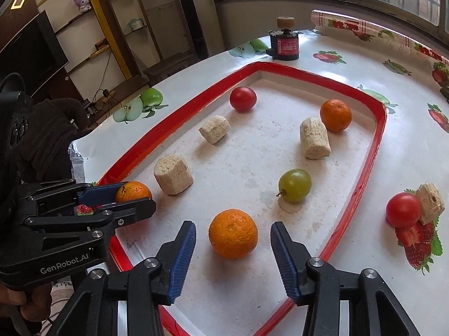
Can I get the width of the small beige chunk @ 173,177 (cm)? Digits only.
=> 3.0
